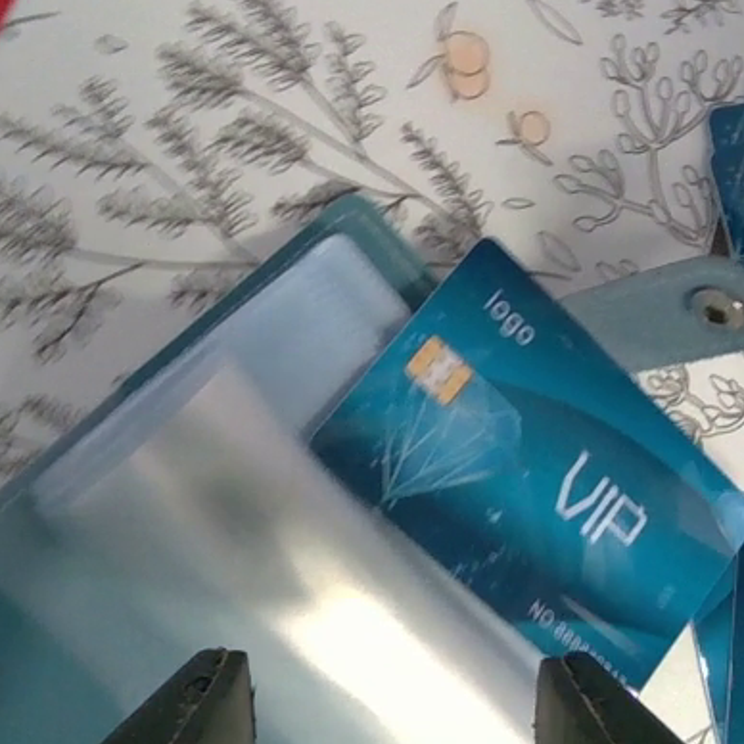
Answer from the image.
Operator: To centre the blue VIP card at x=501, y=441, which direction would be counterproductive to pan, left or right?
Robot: left
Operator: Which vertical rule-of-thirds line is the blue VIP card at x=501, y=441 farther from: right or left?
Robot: left
